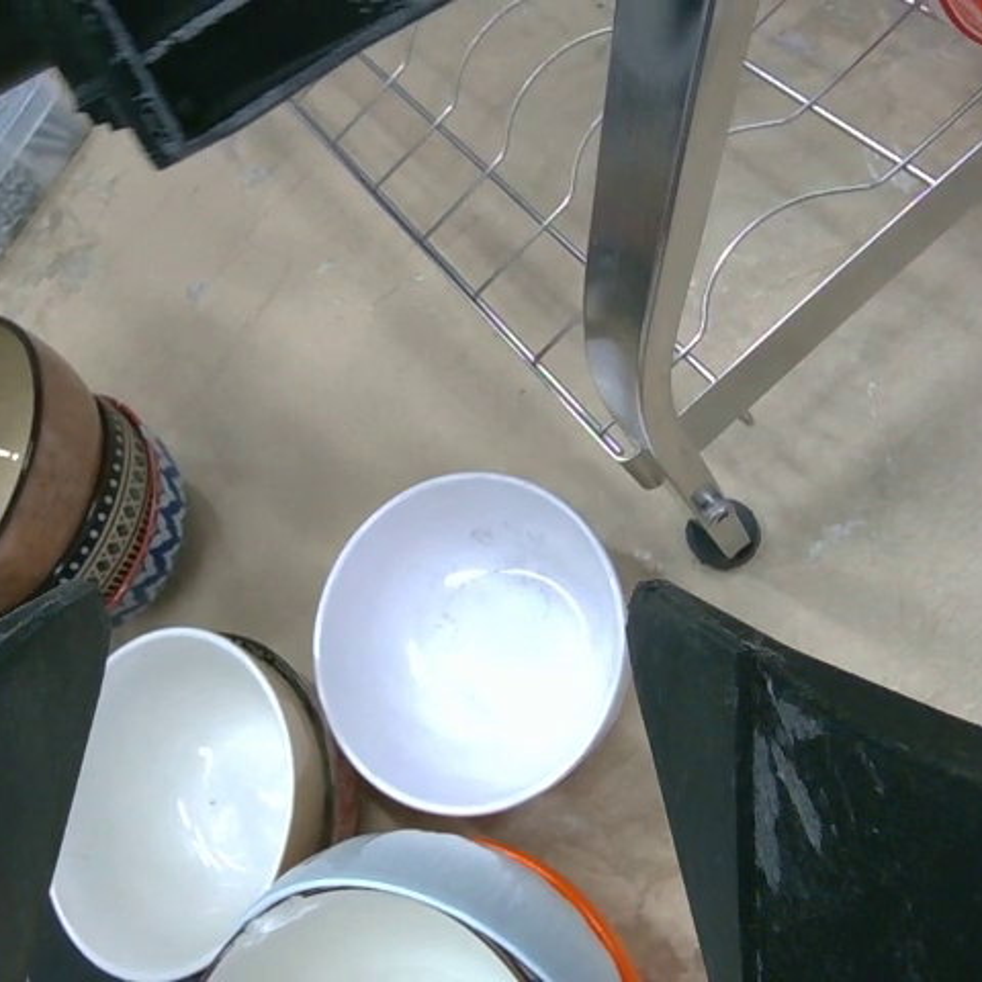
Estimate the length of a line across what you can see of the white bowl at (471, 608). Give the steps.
Actual span ≈ 10.9 cm
Edge pixels: (470, 475), (470, 815)
Apparent span = 815 - 475 = 340 px
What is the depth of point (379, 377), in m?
0.40
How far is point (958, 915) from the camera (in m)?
0.07
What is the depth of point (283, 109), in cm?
48.1
